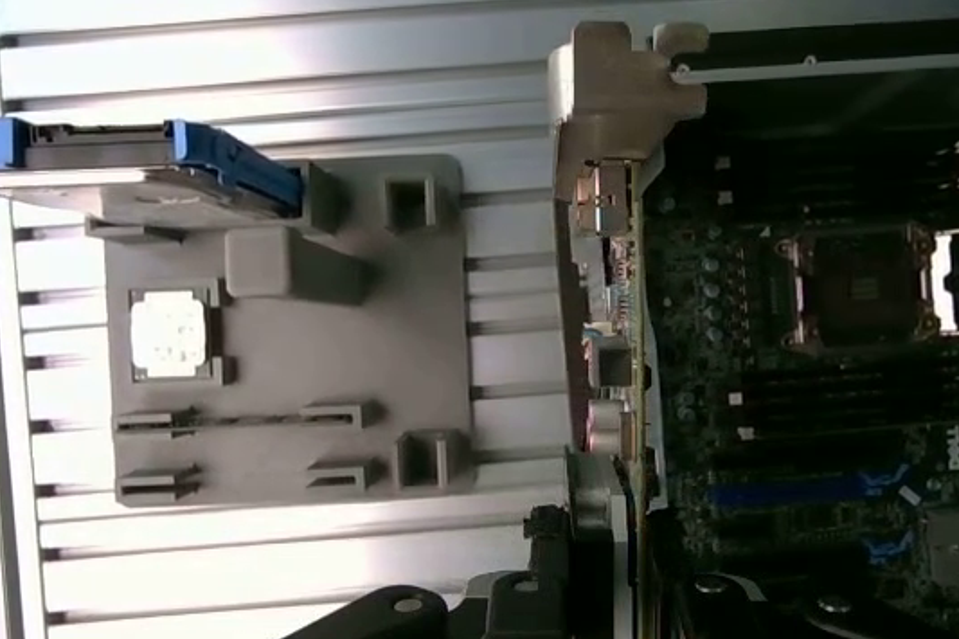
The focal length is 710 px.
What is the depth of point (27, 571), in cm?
43.8
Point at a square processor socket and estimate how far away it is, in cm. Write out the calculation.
Pixel: (860, 278)
Endpoints: (795, 294), (930, 284)
Size in the image = sqrt((930 - 795)^2 + (294 - 284)^2) = 135 px
Physical size ≈ 8.1 cm
Distance from the camera = focal length * physical size / size in the image = 710 * 8.1 / 135 = 42.6 cm
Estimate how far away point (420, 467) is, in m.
0.406
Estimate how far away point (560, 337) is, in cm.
43.9
